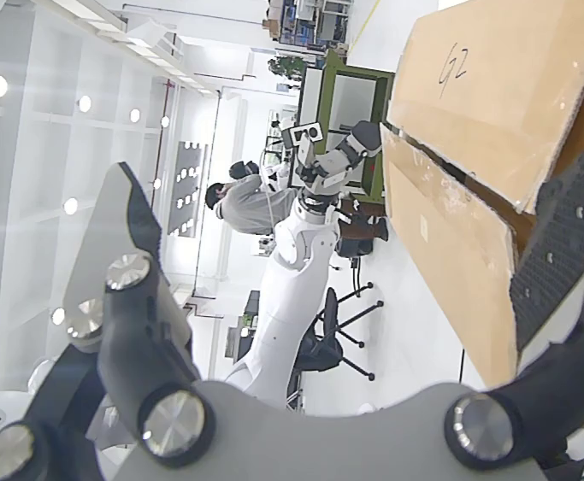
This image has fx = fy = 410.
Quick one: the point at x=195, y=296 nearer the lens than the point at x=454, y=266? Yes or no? no
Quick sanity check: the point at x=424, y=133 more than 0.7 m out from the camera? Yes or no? no
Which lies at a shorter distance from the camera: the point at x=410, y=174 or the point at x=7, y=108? the point at x=410, y=174
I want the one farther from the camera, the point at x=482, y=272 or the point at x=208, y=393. the point at x=482, y=272
